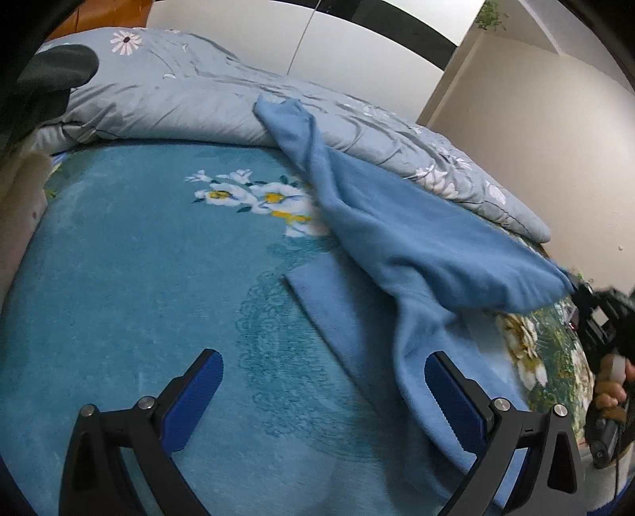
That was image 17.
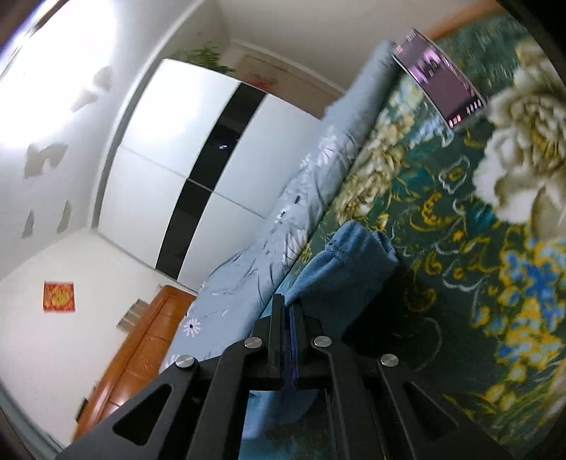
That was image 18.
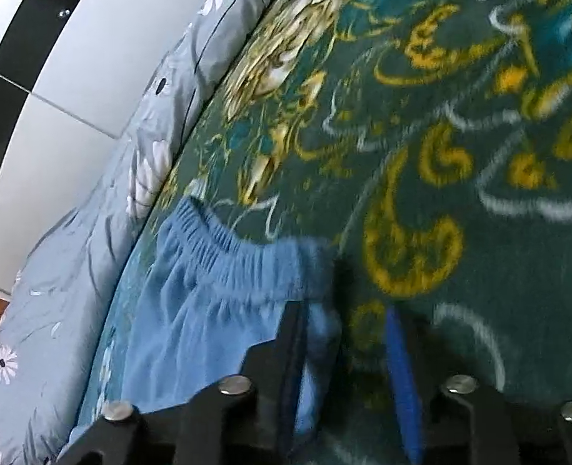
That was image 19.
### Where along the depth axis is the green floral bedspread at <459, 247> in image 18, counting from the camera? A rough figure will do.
16 cm

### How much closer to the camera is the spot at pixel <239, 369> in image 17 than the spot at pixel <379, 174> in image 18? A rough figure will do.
24 cm

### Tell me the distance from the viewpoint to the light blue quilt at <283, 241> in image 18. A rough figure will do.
69 cm

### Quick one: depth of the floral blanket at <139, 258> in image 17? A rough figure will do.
16 cm

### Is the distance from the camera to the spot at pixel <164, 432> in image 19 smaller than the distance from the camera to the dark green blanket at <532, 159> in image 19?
yes

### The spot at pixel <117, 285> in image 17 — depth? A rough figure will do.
14 cm

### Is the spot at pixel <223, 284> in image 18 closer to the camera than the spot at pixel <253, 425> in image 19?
no

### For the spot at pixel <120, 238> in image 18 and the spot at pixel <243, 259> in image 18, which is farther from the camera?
the spot at pixel <120, 238> in image 18

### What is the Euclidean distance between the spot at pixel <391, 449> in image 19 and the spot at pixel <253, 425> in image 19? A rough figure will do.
6 cm

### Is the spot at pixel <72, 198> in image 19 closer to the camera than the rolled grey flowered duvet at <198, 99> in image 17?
no

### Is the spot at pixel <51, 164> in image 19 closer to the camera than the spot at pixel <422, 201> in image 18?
no

